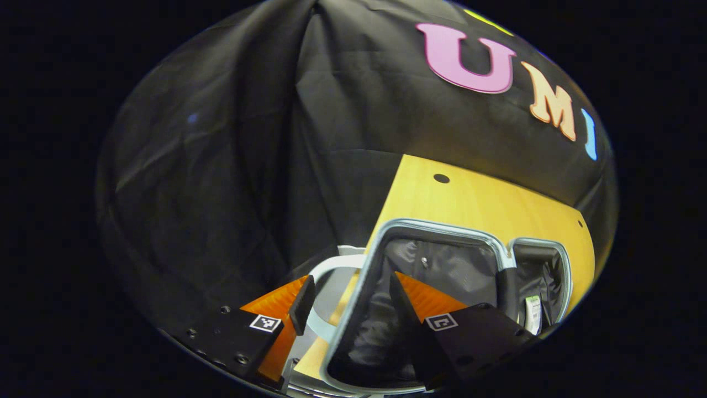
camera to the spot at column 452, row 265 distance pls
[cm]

I'd estimate 22.7 cm.

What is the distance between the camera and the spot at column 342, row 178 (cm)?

The depth is 79.0 cm.

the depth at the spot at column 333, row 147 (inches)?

Close to 27.5 in.

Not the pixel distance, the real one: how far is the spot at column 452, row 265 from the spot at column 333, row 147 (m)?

Just about 0.640 m.

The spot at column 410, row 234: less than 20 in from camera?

yes

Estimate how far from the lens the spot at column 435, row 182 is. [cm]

48.7 cm from the camera.

